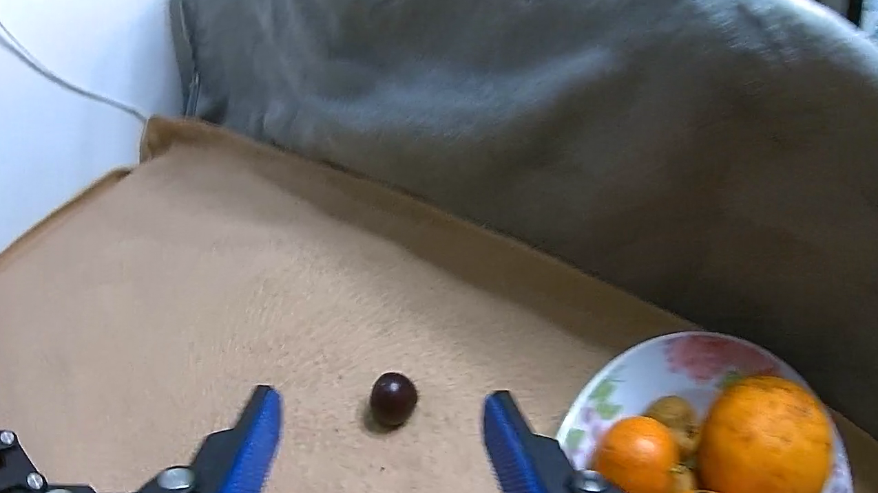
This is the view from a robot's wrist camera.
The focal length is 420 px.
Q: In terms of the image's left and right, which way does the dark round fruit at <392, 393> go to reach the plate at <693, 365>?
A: right
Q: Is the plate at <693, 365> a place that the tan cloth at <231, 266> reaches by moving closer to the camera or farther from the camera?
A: closer
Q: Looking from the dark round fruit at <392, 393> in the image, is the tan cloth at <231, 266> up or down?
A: up
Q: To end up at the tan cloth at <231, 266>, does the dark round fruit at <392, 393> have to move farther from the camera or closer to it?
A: farther
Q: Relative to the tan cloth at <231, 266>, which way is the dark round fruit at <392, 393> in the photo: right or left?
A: right
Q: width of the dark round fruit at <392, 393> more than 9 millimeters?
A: yep
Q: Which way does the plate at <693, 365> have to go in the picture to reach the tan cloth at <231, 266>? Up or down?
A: up
